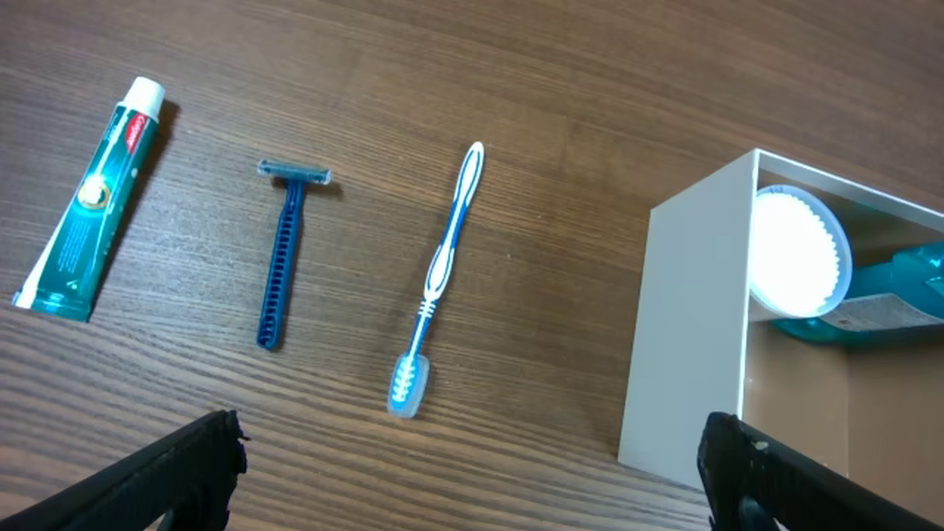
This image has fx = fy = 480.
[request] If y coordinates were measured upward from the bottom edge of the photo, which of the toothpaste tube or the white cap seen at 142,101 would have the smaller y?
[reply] The toothpaste tube
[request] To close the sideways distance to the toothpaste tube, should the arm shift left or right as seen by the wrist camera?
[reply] Left
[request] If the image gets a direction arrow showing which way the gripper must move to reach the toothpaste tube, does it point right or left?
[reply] Left
